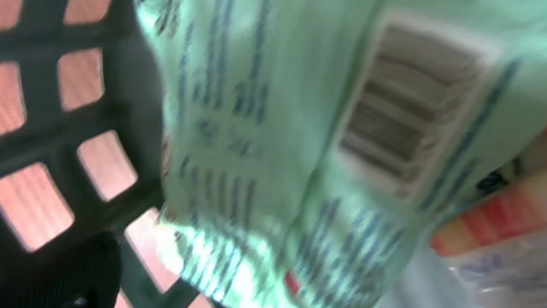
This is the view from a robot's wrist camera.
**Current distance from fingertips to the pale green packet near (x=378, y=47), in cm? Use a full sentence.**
The pale green packet near (x=378, y=47) lies roughly 6.0 cm from the fingertips.

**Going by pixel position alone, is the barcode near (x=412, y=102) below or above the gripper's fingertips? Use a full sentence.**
In the 2D image, the barcode near (x=412, y=102) is above the gripper's fingertips.

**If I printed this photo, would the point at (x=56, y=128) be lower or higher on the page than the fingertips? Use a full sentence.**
In the photo, the point at (x=56, y=128) appears higher than the fingertips.

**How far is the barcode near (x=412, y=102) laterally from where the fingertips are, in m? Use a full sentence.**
To be in line with the barcode near (x=412, y=102), the fingertips should slide 0.015 m right.

